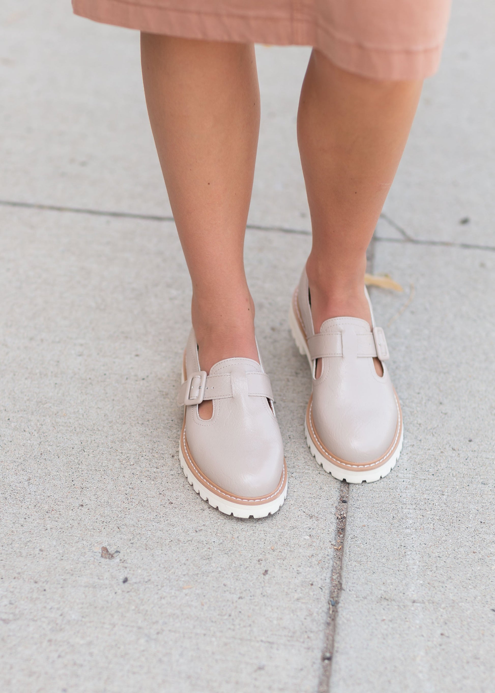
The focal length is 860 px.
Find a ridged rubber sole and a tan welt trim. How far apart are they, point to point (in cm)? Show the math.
Ridged rubber sole: pixel (312, 444), depth: about 90.2 cm
Tan welt trim: pixel (222, 490), depth: about 84.3 cm
Difference across the image: about 10.0 cm
Depth difference = 90.2 - 84.3 = 5.9 cm
Straight-line distance = sqrt(difference across the image^2 + depth difference^2) = sqrt(10.0^2 + 5.9^2) = 11.6 cm
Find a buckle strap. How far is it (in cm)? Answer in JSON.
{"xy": [220, 387], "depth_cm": 87.4}
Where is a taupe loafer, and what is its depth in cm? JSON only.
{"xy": [347, 394], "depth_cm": 88.2}
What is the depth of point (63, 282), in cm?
110.8
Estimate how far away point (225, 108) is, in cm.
80.0
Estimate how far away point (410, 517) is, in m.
0.854
